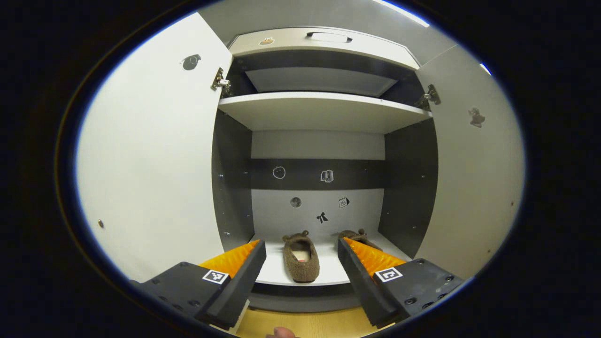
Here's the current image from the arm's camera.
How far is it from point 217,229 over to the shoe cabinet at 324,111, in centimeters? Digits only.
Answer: 36.6
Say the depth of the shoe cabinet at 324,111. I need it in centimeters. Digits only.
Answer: 31.3
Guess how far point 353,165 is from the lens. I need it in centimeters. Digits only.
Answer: 50.4
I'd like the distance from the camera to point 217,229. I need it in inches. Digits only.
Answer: 9.5
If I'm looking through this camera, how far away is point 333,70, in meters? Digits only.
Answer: 0.329
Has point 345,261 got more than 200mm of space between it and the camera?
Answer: No.
